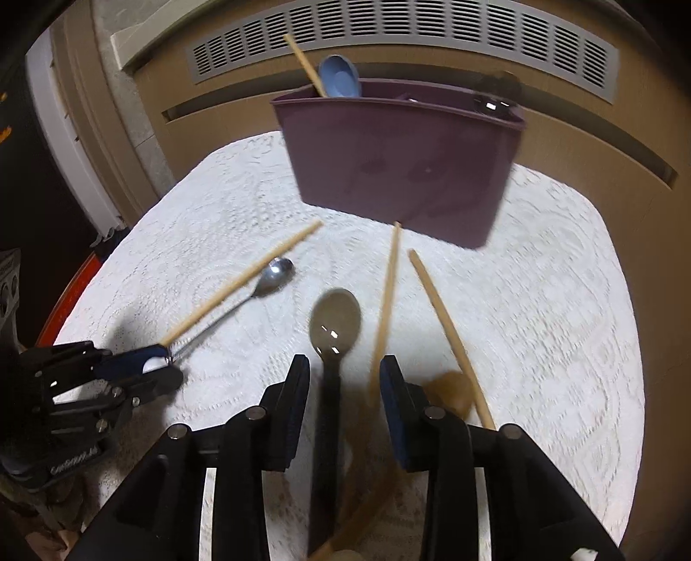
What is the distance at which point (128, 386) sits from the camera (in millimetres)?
108

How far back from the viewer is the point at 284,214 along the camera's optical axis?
0.23 metres

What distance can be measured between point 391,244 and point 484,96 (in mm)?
144

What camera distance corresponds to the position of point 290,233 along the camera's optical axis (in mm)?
217

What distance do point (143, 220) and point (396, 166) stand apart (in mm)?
349

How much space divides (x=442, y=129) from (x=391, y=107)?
3.3 cm

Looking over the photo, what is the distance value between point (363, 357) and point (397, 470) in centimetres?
6.6

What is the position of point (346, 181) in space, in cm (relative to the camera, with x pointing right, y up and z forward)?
(0.2, 8.8, 19.8)

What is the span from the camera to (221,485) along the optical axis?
0.05 m

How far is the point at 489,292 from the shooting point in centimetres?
16.2

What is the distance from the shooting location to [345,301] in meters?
0.17

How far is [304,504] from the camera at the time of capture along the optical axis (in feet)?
0.33

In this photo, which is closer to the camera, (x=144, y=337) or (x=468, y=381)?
(x=468, y=381)

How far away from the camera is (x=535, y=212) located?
205 millimetres

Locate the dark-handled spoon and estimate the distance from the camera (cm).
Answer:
(334,322), 15.9 cm

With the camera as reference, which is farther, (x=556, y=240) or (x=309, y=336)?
(x=556, y=240)

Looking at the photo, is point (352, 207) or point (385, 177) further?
point (352, 207)

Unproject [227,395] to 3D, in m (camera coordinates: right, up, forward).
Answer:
(-0.070, -0.062, 0.140)
